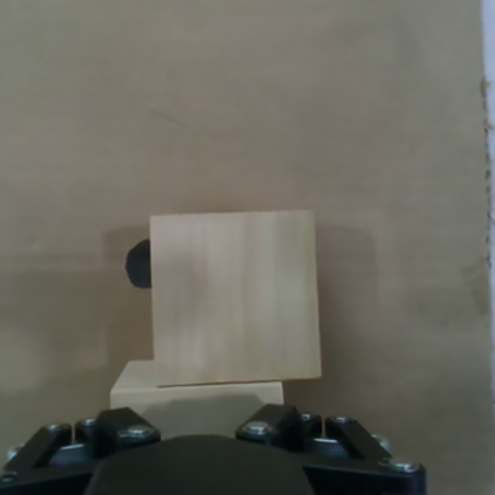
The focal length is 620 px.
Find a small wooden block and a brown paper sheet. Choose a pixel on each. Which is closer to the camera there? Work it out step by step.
Small wooden block: pixel (234, 259), depth ≈ 22.1 cm
Brown paper sheet: pixel (57, 118), depth ≈ 27.8 cm
Depths: 22.1 < 27.8
Answer: small wooden block
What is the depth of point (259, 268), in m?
0.22
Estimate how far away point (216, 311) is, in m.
0.22
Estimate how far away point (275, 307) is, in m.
0.22
